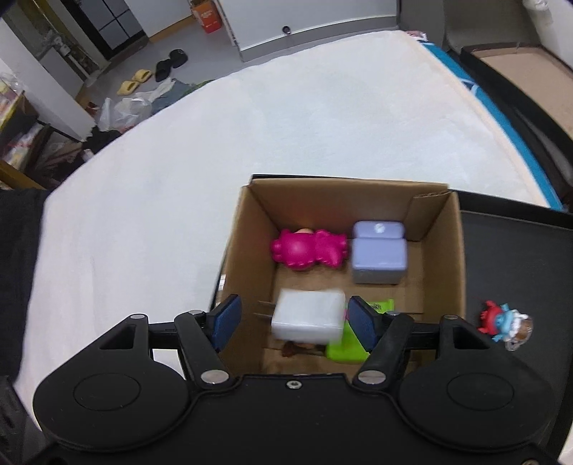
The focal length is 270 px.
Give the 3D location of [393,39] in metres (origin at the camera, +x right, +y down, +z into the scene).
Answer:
(0.176, -0.350, 0.352)

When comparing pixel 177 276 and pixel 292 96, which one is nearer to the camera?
pixel 177 276

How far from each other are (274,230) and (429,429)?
207 mm

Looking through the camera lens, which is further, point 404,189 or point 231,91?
point 231,91

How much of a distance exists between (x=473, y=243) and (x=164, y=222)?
14.15 inches

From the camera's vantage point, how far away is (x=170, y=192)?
335mm

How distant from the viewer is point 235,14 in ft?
2.945

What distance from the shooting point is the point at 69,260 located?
35.6cm

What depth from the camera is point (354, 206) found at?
0.192 m

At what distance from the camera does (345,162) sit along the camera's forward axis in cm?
28.9

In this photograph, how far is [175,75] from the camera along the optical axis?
126.3 centimetres

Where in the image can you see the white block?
[308,315]

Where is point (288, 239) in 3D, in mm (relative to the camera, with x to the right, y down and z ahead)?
(-5, 2, 222)

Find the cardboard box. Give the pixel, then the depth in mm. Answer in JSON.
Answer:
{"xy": [444, 258], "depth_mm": 162}

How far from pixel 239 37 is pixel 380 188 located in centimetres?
132.0

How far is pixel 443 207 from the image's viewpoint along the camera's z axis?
0.546 ft

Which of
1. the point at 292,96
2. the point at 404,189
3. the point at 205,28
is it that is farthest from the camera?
the point at 205,28

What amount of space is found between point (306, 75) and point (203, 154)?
0.653 feet

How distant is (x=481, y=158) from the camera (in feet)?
0.817
